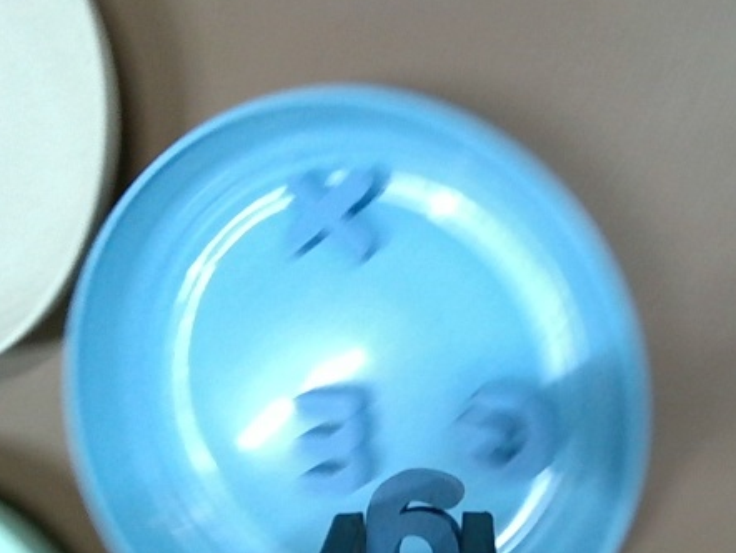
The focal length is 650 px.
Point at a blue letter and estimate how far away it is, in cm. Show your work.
Position in the image: (415, 533)
Endpoints: (367, 537), (459, 541)
Size in pixels = √((459 - 367)² + (541 - 537)²) = 92 px
Actual size ≈ 2.0 cm
Depth = focal length × actual size / size in pixels = 650 × 2.0 / 92 = 14.1 cm
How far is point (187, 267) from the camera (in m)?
0.24
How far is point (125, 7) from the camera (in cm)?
24.8
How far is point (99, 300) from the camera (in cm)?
23.5
